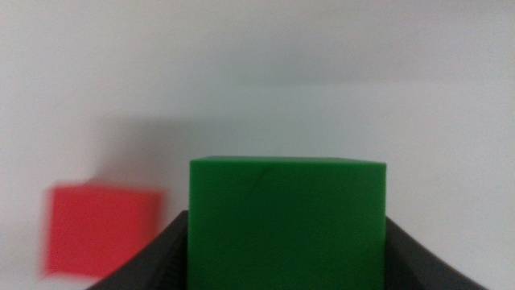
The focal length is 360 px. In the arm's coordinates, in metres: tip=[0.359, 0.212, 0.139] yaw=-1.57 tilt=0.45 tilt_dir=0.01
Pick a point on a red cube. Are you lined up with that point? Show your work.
Red cube: at (105, 216)
Where the gripper would land: (277, 241)
Error right in the picture ≈ -0.088 m
Error up in the picture ≈ 0.000 m
Picture right, in the arm's axes = (cos(yaw), sin(yaw)) = (cos(-1.57), sin(-1.57)) = (0.001, -1.000)
Picture up, in the arm's axes = (-sin(yaw), cos(yaw)) = (1.000, 0.001)
Move = error right · picture right + error up · picture up = -0.088 · (0.001, -1.000) + 0.000 · (1.000, 0.001) = (0.000, 0.088) m
Goal = tip + move = (0.359, 0.212) + (0.000, 0.088) = (0.359, 0.300) m
Distance to move = √(0.000² + 0.088²) = 0.088 m
Lined up (within 0.02 m)? 0.088 ≥ 0.02, so no
